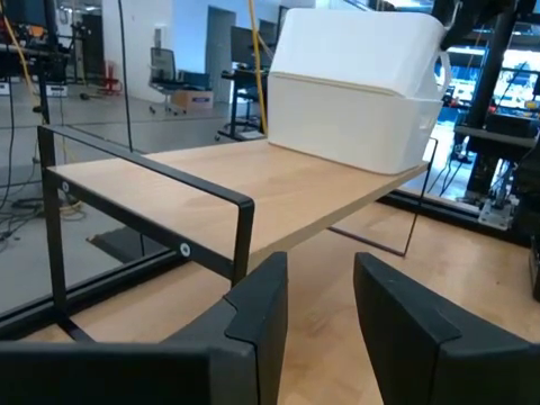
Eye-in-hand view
Input: In this photo, does the spot at (x=37, y=65) lie less than 5000 millimetres from the point the shot was taken from?
Output: Yes.
Input: Say which is nearer to the lens: the spot at (x=213, y=172) or the spot at (x=359, y=106).
Output: spot at (x=213, y=172)
Input: I'd like the distance from the camera to the spot at (x=28, y=340). Report lengths in mm.
Output: 318
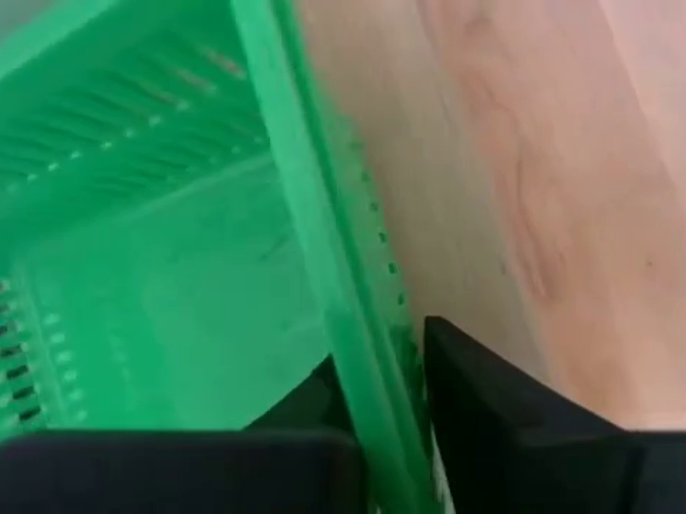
Input: In this photo, does the spot at (x=509, y=327) lie less than 500 millimetres from the point the shot was taken from?
Output: Yes.
Input: Say which is nearer to the lens: the spot at (x=443, y=316) or the spot at (x=322, y=469).
Output: spot at (x=322, y=469)
Input: I'd like the distance from the camera to the spot at (x=430, y=373). Report lengths in mm.
Output: 95
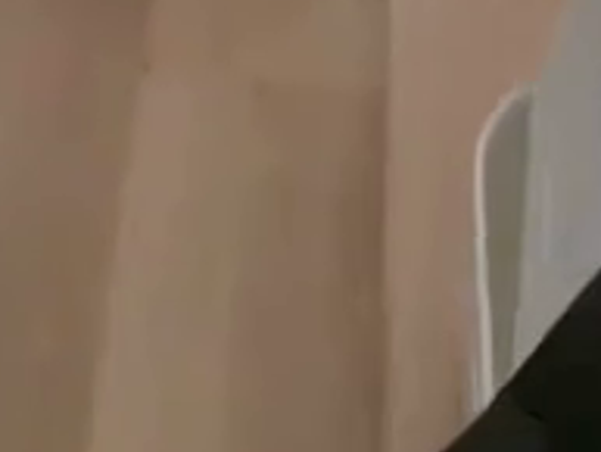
Input: In this photo, does the spot at (x=288, y=403) lie less than 200 millimetres from the point the shot was taken from?
Output: No.
Input: I'd like the distance from the camera to the spot at (x=101, y=428). Report lengths in mm.
Output: 395
